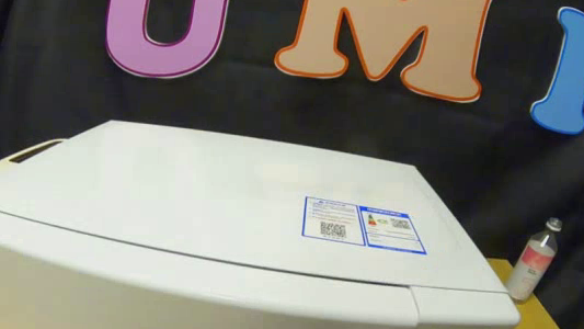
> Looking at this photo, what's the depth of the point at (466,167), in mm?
564 millimetres
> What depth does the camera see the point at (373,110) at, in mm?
559 millimetres
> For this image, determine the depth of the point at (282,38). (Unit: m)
0.549 metres
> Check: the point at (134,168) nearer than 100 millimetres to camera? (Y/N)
N
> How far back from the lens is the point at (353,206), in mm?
257 millimetres
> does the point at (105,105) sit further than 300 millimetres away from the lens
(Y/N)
Y
